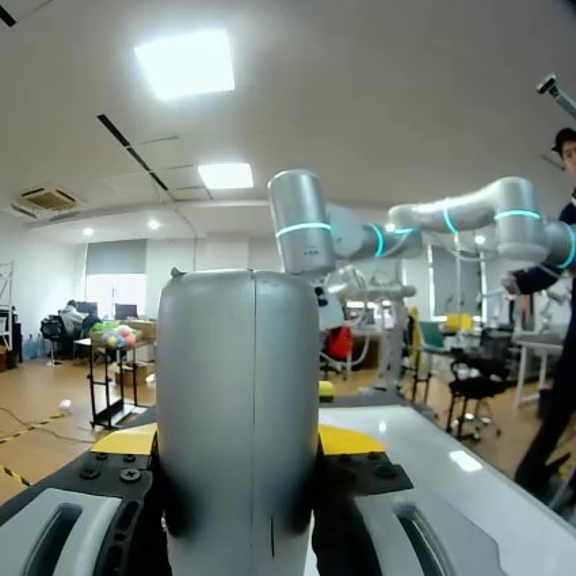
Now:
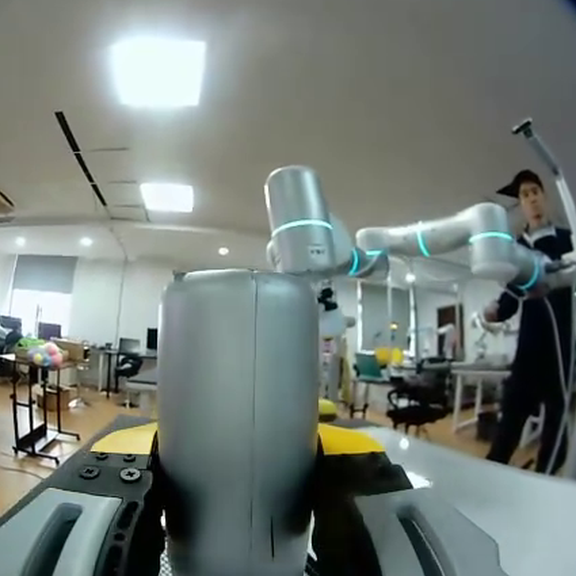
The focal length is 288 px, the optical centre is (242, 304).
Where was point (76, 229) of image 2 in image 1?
[141, 214]
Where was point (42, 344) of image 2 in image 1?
[116, 327]
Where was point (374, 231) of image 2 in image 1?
[405, 208]
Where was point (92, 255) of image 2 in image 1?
[161, 236]
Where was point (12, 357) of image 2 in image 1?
[88, 341]
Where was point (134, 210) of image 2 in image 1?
[196, 191]
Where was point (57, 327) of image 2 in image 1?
[133, 307]
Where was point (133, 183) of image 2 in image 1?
[190, 167]
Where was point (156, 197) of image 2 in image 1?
[215, 177]
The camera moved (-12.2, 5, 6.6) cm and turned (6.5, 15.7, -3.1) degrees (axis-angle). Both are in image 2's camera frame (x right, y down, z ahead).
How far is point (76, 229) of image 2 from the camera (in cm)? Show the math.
Match in image 1: (141, 214)
Lens distortion: too large to triangulate
Estimated depth: about 366.0 cm
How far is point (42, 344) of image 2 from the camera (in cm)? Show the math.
Match in image 1: (116, 327)
Lens distortion: too large to triangulate
Estimated depth: about 166.8 cm
